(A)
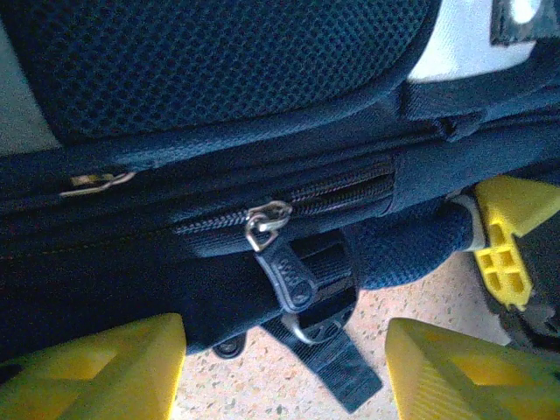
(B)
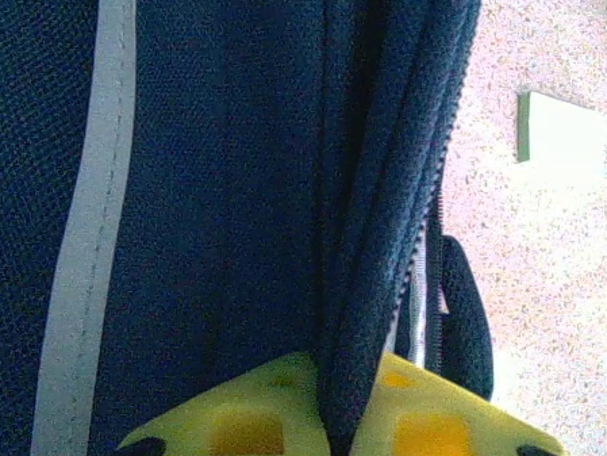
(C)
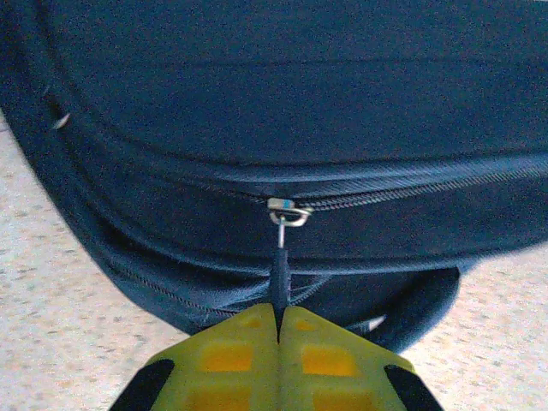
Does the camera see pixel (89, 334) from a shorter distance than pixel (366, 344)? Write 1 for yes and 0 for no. 0
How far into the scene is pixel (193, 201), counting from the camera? 16.8 centimeters
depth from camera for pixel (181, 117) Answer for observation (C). 17.2 centimeters
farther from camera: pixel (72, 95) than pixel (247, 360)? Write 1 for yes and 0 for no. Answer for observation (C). 1
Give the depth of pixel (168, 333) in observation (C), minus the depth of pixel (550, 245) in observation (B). -17.7 centimeters
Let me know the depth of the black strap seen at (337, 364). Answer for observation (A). 17.6 centimeters
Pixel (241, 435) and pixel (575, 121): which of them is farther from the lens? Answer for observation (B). Pixel (575, 121)
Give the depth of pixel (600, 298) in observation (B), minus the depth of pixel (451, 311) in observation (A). 17.1 centimeters
